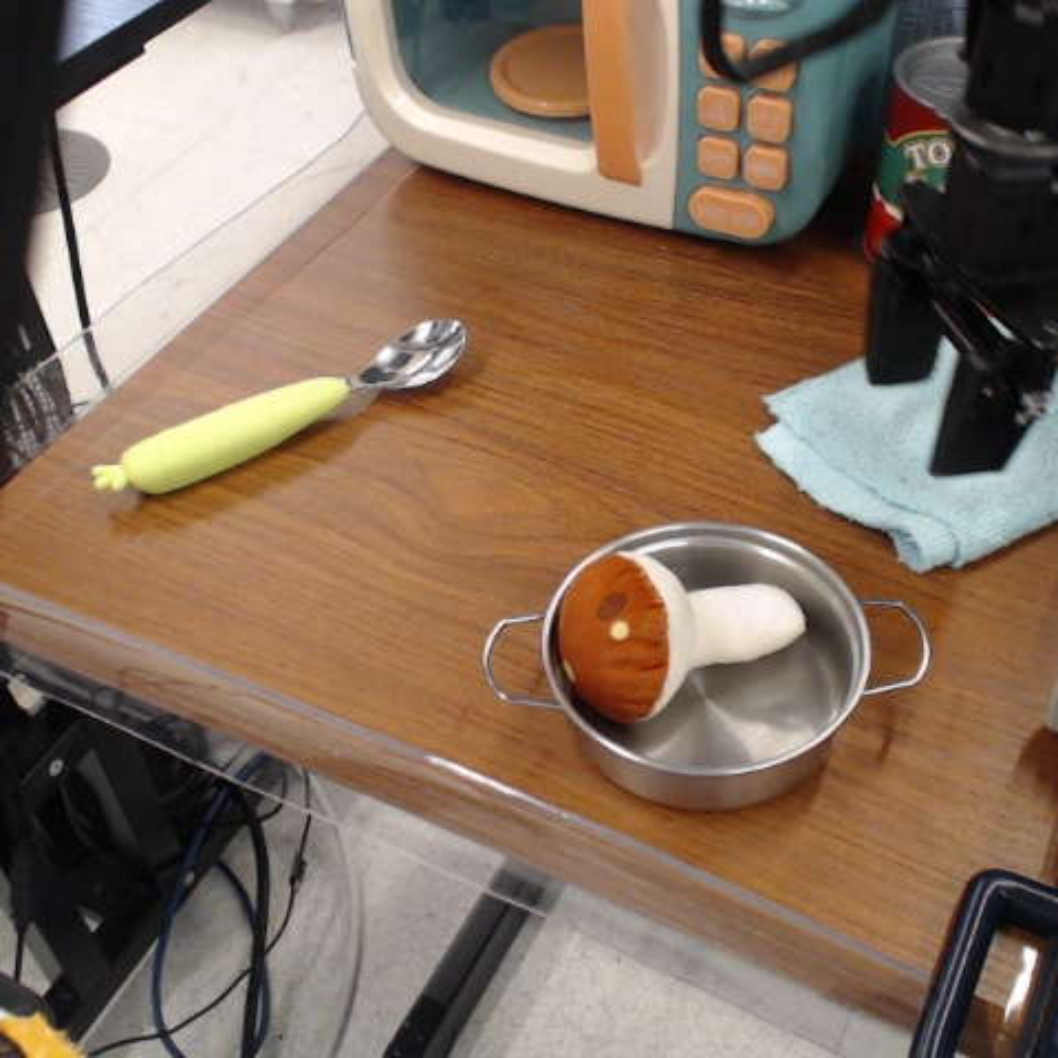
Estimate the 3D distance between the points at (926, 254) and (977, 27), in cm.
8.5
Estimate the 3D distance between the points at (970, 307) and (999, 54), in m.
0.08
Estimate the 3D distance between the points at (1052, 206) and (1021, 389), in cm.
5.6
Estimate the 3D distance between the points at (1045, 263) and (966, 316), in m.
0.03
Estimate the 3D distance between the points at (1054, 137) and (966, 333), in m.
0.07
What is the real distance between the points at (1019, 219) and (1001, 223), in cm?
0.6
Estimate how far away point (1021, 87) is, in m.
0.38
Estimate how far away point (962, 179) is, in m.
0.41
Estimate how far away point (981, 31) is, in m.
0.38
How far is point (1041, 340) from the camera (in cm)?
39.0
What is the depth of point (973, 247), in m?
0.41
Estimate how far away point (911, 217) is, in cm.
46.2
